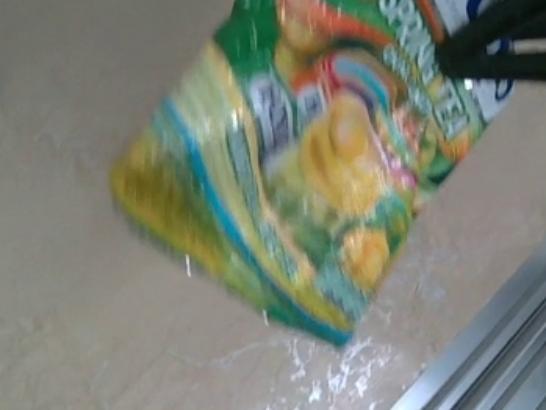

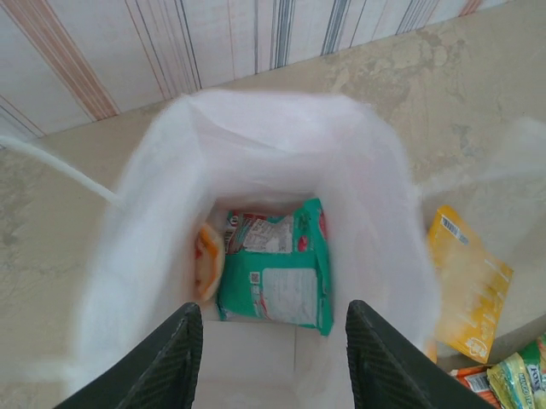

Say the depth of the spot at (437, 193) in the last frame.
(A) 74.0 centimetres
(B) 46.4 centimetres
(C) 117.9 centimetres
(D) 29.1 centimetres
(B) 46.4 centimetres

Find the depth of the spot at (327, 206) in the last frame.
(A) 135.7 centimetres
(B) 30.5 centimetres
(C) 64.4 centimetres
(B) 30.5 centimetres

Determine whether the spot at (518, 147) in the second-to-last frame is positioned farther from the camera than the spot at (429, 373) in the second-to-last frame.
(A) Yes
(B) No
(A) Yes

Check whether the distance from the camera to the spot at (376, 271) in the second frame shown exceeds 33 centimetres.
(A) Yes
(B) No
(B) No

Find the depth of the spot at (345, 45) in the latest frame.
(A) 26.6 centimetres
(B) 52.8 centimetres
(B) 52.8 centimetres

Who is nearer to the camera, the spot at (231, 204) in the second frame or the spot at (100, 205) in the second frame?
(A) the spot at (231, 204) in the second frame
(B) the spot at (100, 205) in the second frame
(A) the spot at (231, 204) in the second frame

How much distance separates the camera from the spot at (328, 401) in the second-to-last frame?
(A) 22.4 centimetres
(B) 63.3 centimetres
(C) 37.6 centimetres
(C) 37.6 centimetres

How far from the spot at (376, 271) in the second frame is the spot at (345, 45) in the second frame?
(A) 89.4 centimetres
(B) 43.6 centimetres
(B) 43.6 centimetres

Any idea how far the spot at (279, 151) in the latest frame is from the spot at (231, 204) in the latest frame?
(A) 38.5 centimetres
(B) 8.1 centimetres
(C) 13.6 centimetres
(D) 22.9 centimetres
(C) 13.6 centimetres

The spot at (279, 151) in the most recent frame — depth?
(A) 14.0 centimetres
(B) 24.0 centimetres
(B) 24.0 centimetres

